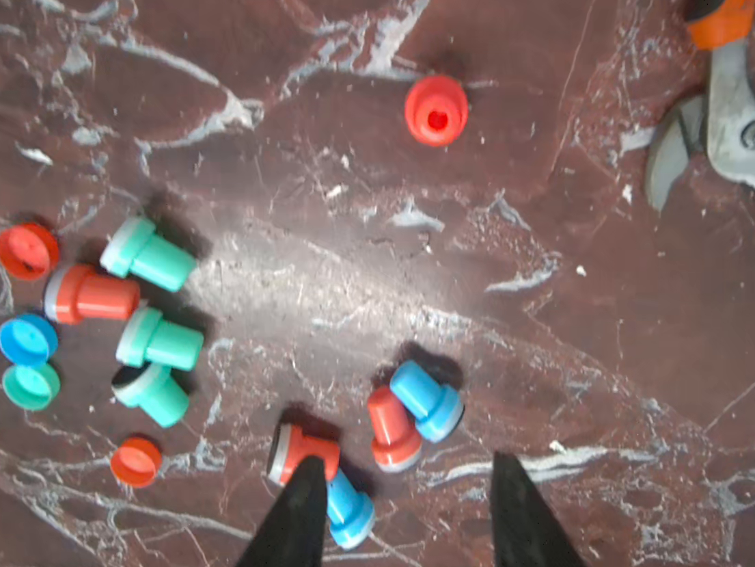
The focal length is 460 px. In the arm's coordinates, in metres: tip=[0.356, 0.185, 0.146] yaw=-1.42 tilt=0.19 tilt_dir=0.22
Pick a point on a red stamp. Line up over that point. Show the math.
Red stamp: at (435, 110)
Spot straight below the gripper: (413, 245)
Error right in the picture ≈ 0.008 m
Error up in the picture ≈ 0.064 m
Picture right, in the arm's axes = (cos(yaw), sin(yaw)) = (cos(-1.42), sin(-1.42)) = (0.150, -0.989)
Picture up, in the arm's axes = (-sin(yaw), cos(yaw)) = (0.989, 0.150)
Move = error right × picture right + error up × picture up = 0.008 × (0.150, -0.989) + 0.064 × (0.989, 0.150) = (0.064, 0.002) m
Target = tip + move = (0.356, 0.185) + (0.064, 0.002) = (0.420, 0.187) m
Distance to move = √(0.064² + 0.002²) = 0.064 m
Lined up before the move (within 0.02 m)? 0.064 ≥ 0.02, so no
